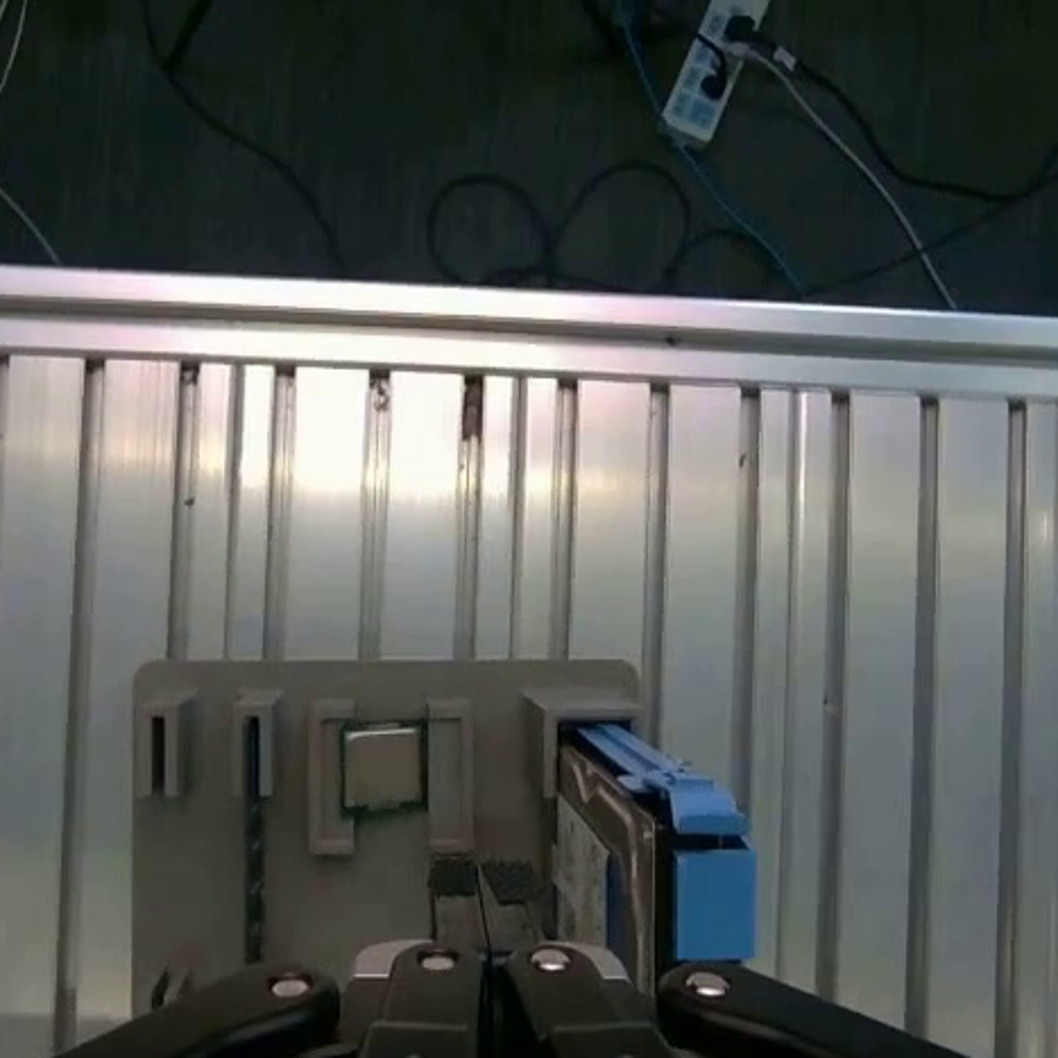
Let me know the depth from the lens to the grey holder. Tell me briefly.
Roughly 36.2 cm.
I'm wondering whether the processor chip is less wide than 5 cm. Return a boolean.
True
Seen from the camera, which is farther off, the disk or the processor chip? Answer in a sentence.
The processor chip sits farther back.
